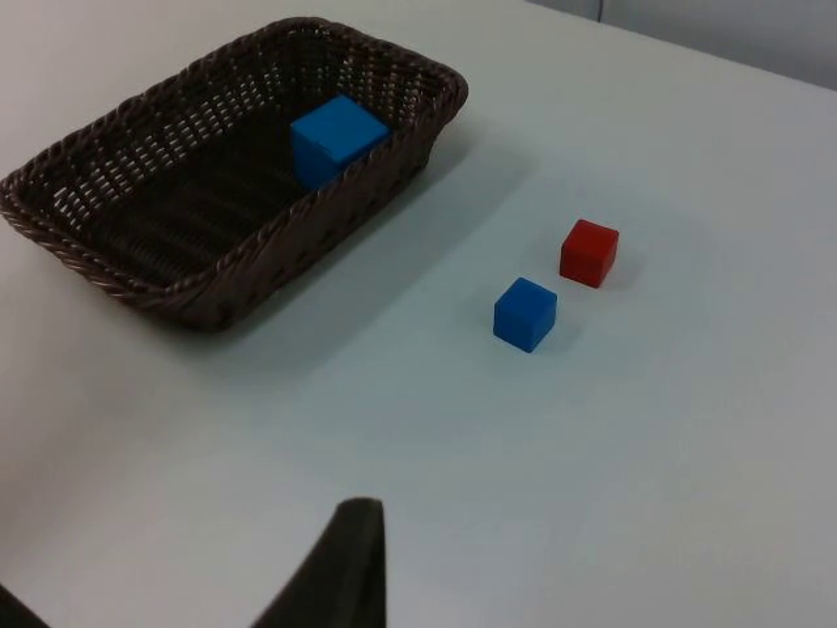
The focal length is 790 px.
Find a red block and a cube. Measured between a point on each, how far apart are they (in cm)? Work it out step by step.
Red block: pixel (591, 250), depth ≈ 51.7 cm
Cube: pixel (336, 138), depth ≈ 54.0 cm
Gap in the image plane ≈ 18.5 cm
Depth gap = 54.0 - 51.7 = 2.3 cm
Total distance = √(gap in the image plane² + depth gap²) = √(18.5² + 2.3²) = 18.6 cm
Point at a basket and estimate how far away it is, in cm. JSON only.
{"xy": [281, 261], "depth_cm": 50.3}
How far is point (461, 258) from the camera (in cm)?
55.6
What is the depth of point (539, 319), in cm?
48.3
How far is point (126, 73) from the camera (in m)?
0.72
